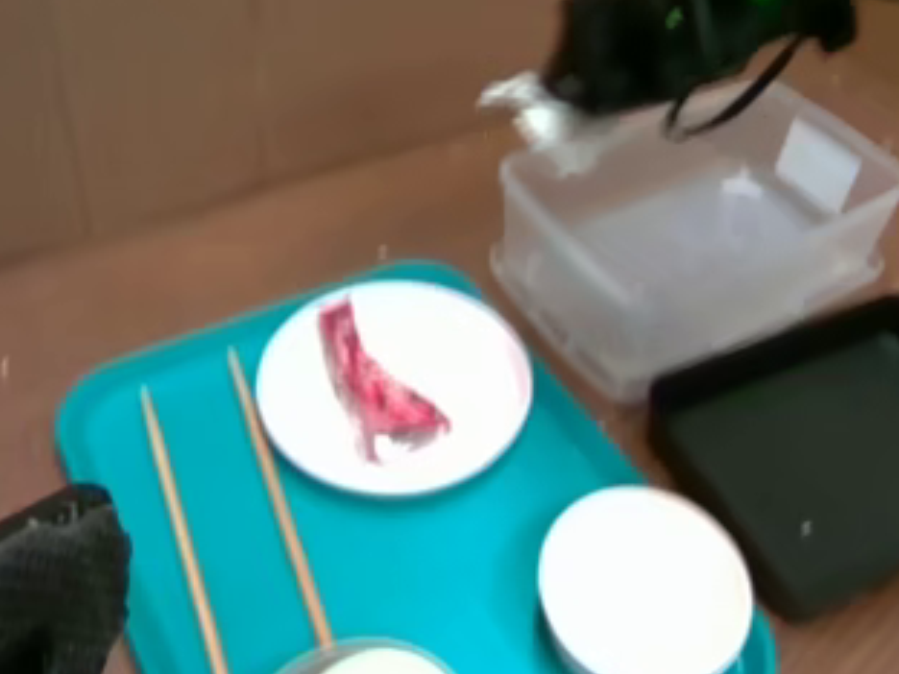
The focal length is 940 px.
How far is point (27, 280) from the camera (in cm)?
70.2
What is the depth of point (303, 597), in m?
0.532
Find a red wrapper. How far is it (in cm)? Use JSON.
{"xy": [373, 375], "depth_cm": 64.4}
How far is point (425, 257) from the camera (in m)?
0.781
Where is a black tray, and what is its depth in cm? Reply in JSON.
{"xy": [862, 447], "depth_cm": 67.6}
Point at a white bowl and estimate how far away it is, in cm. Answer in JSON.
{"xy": [643, 591], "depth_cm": 53.8}
